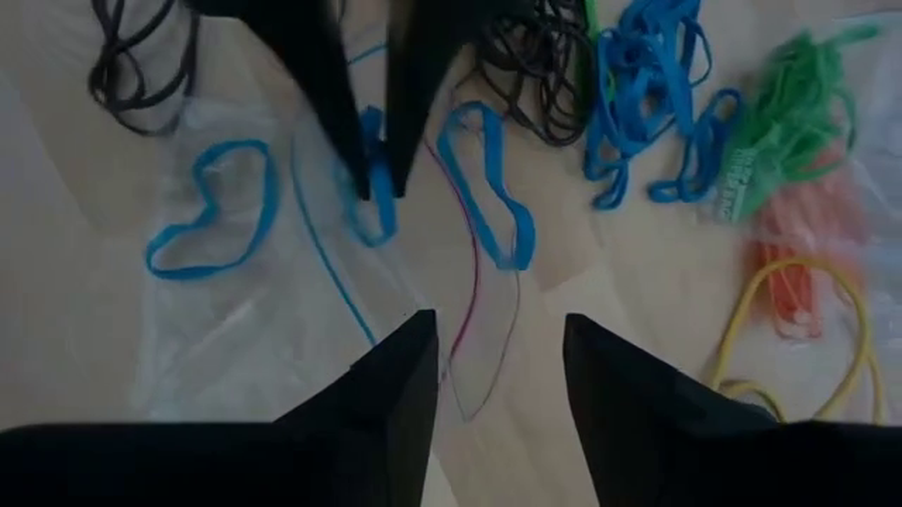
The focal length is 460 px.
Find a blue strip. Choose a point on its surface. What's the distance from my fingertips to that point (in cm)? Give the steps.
Where the fingertips would meet: pixel (498, 334), depth ≈ 10.9 cm
Blue strip: pixel (192, 272), depth ≈ 19.4 cm
Forward = object depth - fingertip depth = 19.4 - 10.9 = 8.5 cm
Right of the fingertips ≈ -12.2 cm
Down from the fingertips ≈ -1.2 cm
Distance = √(forward² + right² + down²) = √(8.5² + (-12.2)² + (-1.2)²) = 14.9 cm
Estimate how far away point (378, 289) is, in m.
0.217
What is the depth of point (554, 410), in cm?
24.4
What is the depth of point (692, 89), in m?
0.279
